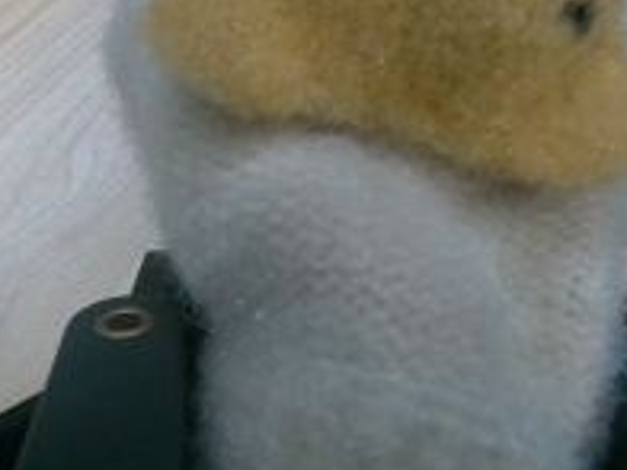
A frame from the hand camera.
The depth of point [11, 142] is 225 mm.
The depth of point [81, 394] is 68 mm.
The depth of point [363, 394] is 66 mm.
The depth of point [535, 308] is 71 mm.
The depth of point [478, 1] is 69 mm.
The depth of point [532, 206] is 74 mm.
